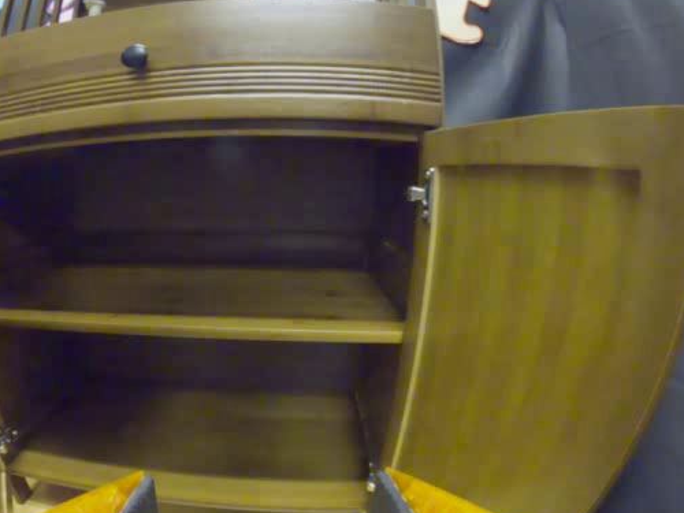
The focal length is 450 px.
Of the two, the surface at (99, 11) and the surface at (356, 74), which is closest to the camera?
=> It's the surface at (356, 74).
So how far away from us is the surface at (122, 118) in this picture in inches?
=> Roughly 14.0 inches.
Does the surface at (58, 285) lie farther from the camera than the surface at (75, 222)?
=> no
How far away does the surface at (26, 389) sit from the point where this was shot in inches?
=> 20.5 inches, roughly.
